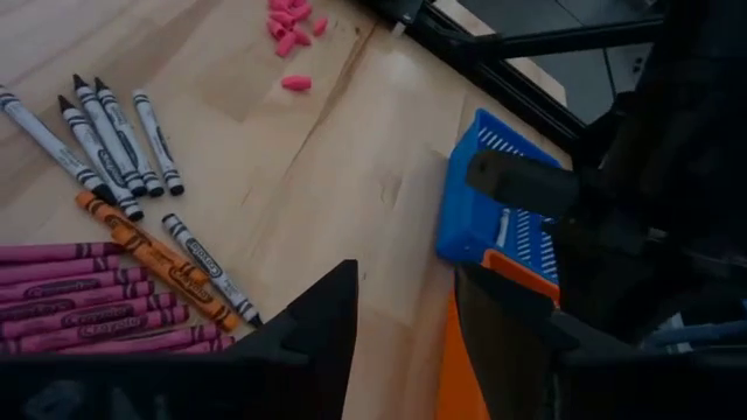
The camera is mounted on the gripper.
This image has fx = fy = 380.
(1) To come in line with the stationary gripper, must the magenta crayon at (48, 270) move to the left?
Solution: no
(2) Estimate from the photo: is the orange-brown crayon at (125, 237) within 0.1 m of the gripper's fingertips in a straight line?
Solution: no
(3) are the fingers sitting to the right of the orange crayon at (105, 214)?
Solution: yes
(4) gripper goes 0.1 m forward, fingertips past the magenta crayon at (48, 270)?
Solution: yes
